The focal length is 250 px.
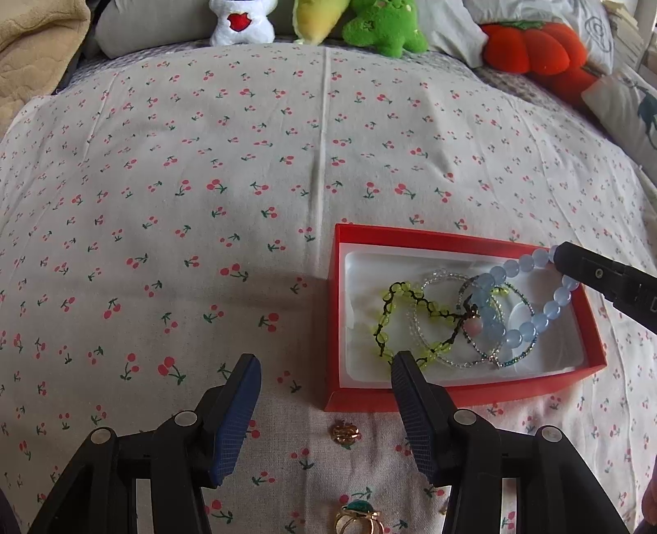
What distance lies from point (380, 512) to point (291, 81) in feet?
1.35

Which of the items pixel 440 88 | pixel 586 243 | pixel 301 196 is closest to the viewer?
pixel 301 196

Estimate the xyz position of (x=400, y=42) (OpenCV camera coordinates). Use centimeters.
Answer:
(13.1, -43.2, 42.7)

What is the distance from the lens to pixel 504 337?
15.6 cm

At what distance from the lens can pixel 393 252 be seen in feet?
0.59

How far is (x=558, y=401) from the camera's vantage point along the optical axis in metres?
0.17

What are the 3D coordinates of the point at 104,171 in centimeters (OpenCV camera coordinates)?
(-23.9, -11.2, 24.3)

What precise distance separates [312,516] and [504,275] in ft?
0.61

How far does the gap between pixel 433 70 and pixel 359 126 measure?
0.20 m

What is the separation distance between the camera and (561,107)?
46.7 centimetres

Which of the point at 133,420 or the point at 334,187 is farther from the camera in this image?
the point at 334,187

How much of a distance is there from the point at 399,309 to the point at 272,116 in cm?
25.1

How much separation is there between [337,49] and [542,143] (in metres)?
0.33

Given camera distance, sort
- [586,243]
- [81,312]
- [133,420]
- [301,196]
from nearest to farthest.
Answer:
[133,420]
[81,312]
[301,196]
[586,243]

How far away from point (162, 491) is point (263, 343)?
129 mm

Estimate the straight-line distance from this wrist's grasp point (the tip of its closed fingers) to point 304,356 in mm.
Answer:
51

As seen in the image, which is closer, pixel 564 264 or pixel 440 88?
pixel 564 264

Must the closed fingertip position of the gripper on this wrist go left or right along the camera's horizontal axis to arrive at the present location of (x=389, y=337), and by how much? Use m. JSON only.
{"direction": "right", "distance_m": 0.032}

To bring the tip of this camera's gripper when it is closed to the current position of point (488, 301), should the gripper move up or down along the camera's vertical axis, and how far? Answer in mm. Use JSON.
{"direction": "up", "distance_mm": 20}

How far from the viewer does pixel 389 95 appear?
31.3 centimetres

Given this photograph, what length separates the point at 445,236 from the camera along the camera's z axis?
17.4cm

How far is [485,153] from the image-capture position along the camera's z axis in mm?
308

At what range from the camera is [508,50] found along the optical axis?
18.83 inches

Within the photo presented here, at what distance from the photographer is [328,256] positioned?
0.22m

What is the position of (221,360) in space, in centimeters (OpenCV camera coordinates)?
(-6.3, 4.9, 16.4)

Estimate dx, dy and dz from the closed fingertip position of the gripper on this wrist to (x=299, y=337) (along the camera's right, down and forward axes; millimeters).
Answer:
(-18, 3, 53)

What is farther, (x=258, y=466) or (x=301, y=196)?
(x=301, y=196)
